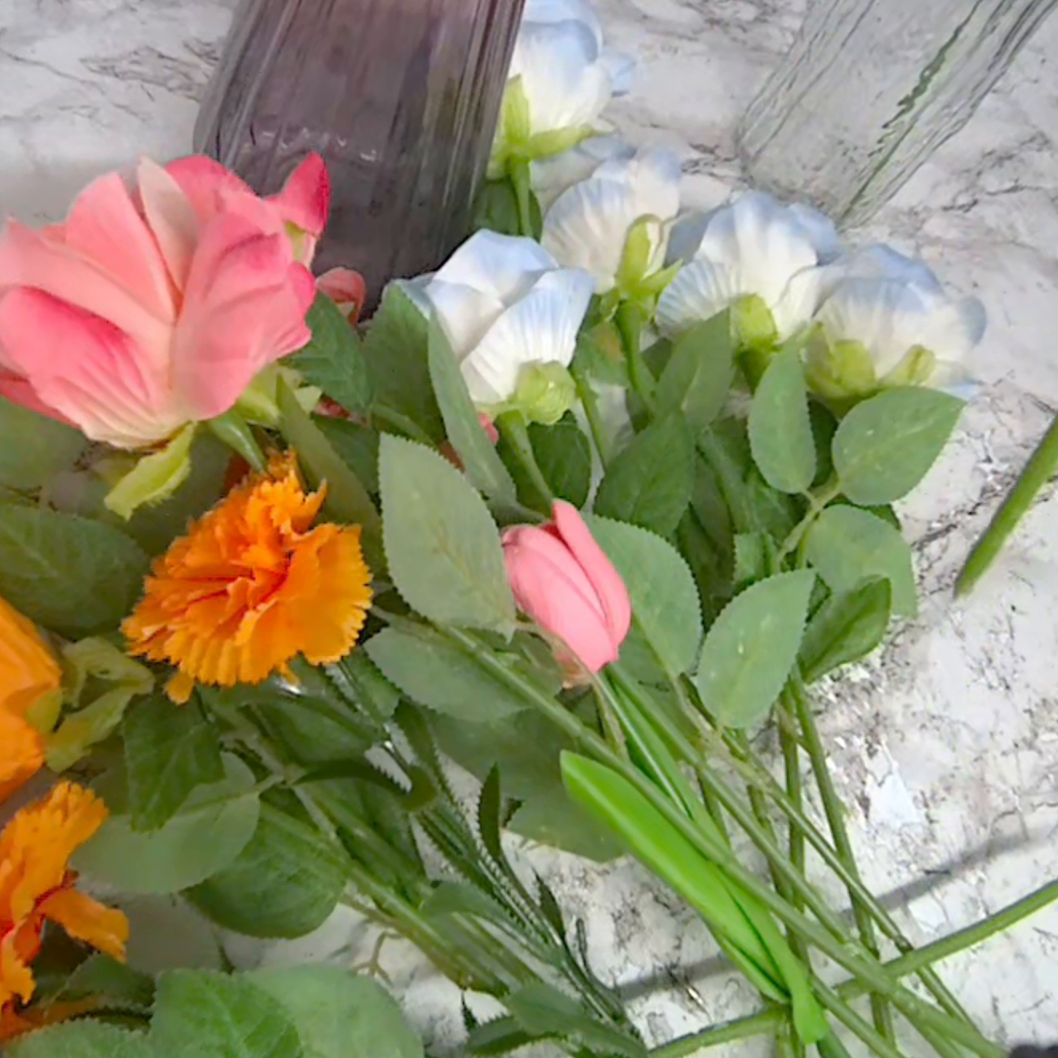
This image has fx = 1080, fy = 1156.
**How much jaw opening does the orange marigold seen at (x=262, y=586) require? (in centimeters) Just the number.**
4.8

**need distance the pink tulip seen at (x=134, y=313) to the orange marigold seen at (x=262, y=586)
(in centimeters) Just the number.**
6.5

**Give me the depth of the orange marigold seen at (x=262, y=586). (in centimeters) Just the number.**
25.1

